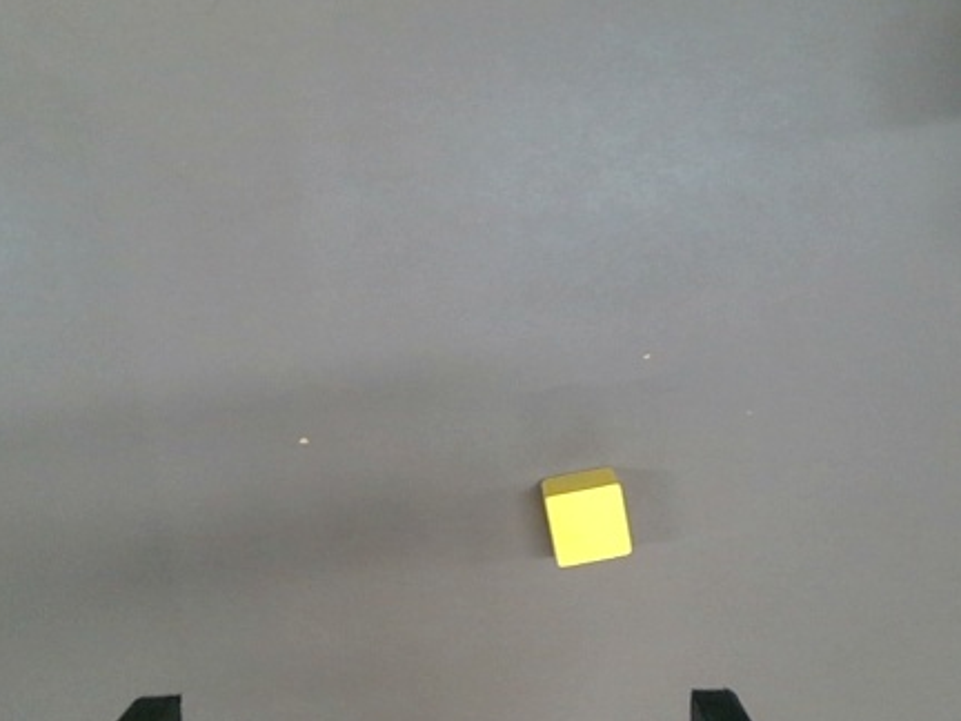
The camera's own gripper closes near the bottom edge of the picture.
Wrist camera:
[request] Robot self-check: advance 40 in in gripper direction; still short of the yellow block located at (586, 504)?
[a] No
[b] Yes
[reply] a
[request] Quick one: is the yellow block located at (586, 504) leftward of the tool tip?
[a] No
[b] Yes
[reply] a
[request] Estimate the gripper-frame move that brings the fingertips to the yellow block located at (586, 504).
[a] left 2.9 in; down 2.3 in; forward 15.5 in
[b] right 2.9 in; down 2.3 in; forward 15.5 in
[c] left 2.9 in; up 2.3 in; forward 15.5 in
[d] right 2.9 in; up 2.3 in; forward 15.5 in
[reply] b
